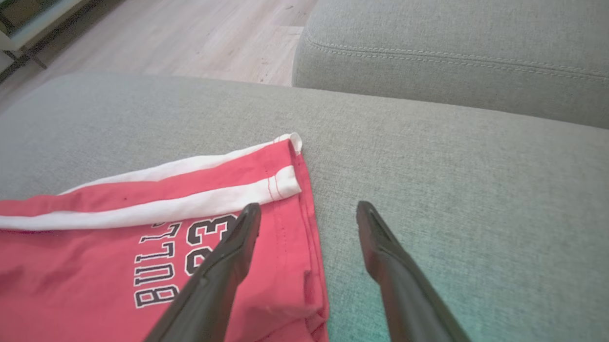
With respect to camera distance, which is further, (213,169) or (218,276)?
(213,169)

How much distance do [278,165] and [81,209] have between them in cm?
13.7

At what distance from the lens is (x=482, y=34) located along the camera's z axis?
0.870 ft

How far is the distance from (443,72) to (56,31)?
2.392 metres

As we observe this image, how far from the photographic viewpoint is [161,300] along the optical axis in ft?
0.387

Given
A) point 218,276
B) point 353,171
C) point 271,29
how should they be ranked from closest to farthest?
point 218,276, point 353,171, point 271,29

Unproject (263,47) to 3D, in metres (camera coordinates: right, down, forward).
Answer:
(-0.162, -0.491, 0.990)

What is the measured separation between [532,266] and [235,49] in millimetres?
1137

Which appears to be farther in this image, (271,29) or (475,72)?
(271,29)

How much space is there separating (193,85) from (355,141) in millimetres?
196

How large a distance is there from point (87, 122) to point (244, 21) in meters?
1.078

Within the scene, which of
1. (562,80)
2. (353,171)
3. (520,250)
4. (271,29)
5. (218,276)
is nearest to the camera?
(218,276)

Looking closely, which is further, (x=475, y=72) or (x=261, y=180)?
(x=475, y=72)

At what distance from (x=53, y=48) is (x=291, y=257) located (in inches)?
90.61

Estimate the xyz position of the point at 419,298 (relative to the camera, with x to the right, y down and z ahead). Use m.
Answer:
(0.031, 0.034, 0.061)

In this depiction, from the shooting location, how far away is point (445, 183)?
14.2 cm

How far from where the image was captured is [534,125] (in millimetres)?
162

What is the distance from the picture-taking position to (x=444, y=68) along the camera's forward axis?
0.924ft

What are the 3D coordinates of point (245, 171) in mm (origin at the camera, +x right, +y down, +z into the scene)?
(-38, 0, 156)

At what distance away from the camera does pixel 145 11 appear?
148.0 cm

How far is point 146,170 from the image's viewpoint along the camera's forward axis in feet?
0.594

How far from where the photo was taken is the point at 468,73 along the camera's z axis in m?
0.274

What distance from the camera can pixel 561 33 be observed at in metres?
0.240
